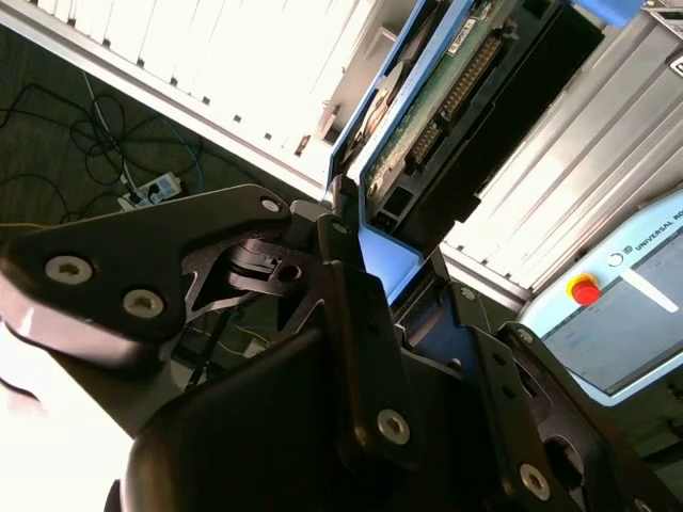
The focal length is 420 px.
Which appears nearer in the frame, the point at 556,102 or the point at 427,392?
the point at 427,392

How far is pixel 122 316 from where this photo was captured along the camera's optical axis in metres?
0.066

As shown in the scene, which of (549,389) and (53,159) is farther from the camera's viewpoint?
(53,159)

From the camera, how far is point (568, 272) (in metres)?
0.520

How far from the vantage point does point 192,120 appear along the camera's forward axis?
491mm

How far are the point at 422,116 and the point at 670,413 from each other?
90.28 inches

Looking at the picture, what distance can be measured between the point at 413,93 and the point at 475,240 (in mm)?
428

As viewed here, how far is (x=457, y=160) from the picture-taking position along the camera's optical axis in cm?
12.4

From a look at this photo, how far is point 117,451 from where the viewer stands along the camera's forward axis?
63 millimetres

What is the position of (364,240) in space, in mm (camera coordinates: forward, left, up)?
(136, -8, 4)

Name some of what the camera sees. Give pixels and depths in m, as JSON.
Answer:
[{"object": "red button", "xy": [583, 288], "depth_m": 0.504}, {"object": "disk", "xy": [455, 90], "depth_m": 0.119}]

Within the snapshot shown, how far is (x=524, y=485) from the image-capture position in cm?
7.0

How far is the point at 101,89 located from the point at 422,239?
147.3 centimetres

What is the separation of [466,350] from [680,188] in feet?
1.676

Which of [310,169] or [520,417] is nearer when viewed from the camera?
[520,417]

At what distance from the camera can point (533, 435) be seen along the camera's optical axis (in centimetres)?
8.3

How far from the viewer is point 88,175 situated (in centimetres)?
143.1

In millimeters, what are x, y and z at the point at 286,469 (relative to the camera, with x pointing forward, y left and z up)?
(60, 8, -31)
